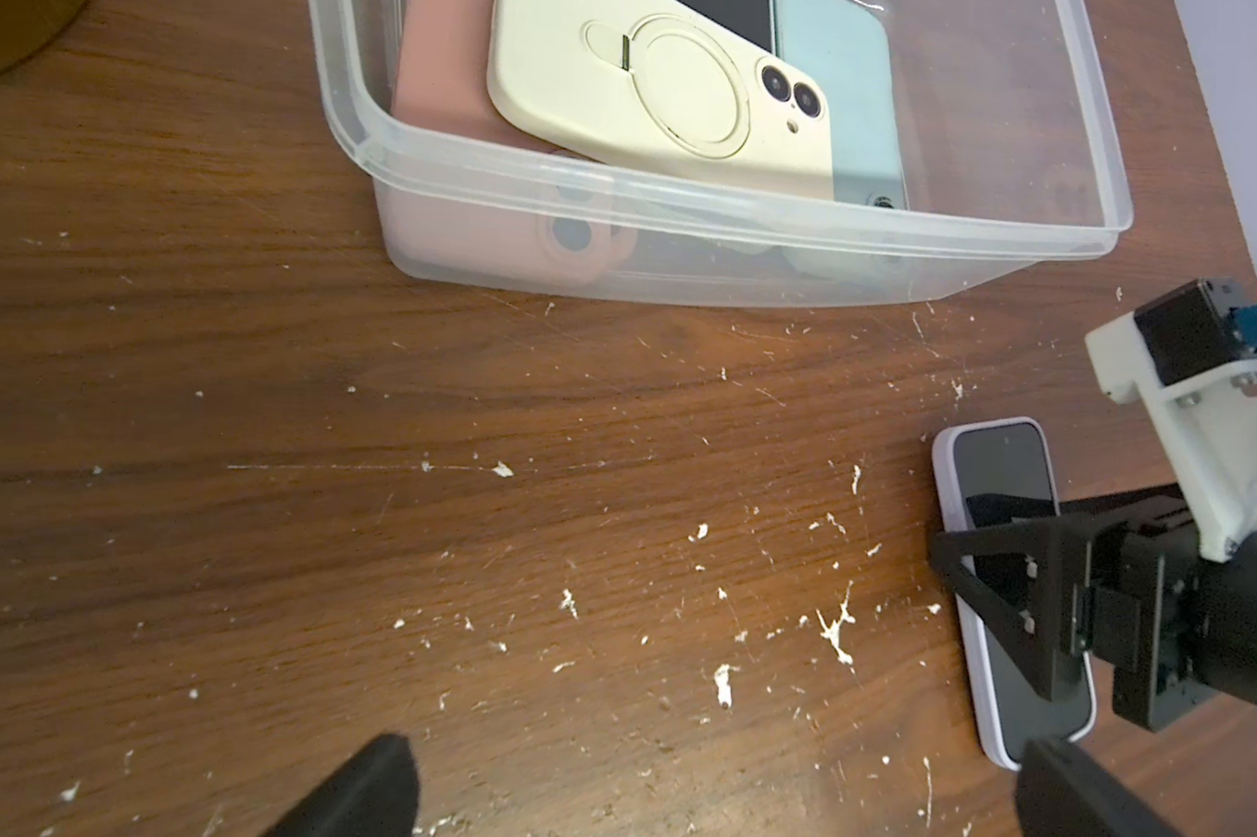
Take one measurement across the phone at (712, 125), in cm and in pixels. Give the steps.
True size ≈ 15.3 cm
Edge pixels: (495, 7), (832, 191)
Size in pixels = sqrt((832 - 495)^2 + (191 - 7)^2) = 384 px
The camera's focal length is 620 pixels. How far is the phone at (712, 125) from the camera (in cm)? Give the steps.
Distance = focal length * true size / size in pixels = 620 * 15.3 / 384 = 24.7 cm
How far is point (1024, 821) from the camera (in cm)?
9.0
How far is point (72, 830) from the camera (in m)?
0.16
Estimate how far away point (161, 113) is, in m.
0.20
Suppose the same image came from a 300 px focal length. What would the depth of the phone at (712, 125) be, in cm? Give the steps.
Distance = focal length * true size / size in pixels = 300 * 15.3 / 384 = 12.0 cm
